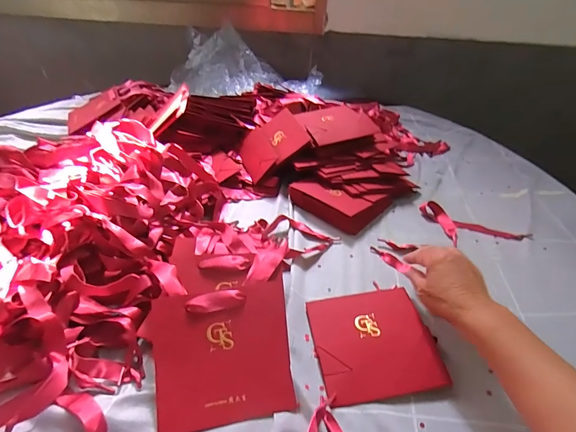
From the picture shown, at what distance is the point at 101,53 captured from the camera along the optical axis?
1499 millimetres

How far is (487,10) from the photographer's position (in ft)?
4.145

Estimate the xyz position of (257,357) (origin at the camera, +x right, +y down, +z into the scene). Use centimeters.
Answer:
(-3.3, 15.5, 38.0)

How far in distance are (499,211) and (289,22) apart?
1395 mm

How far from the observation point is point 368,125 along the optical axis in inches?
29.04

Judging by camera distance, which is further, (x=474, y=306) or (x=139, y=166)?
(x=139, y=166)

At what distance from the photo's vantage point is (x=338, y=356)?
40.4cm

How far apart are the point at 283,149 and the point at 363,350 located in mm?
425

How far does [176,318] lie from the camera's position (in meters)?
0.380

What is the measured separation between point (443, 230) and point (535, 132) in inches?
37.73

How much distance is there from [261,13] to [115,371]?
1.695 meters

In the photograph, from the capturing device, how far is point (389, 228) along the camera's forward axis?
0.624 metres

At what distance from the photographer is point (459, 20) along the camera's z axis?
1.299 metres

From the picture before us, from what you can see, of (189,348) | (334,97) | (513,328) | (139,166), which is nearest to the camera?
(513,328)

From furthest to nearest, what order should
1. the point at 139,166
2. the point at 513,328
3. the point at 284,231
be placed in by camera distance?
1. the point at 284,231
2. the point at 139,166
3. the point at 513,328

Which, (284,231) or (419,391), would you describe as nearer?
(419,391)

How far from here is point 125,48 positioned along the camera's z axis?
1434 mm

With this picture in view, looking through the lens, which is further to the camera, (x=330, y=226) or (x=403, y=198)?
(x=403, y=198)

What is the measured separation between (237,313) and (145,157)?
11.47 inches

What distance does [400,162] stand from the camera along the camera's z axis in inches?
32.95

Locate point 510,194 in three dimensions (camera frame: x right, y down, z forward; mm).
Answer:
(468, -44, 734)

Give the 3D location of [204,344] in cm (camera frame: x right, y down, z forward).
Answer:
(-8.9, 13.9, 37.5)

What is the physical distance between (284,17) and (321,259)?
1485 millimetres
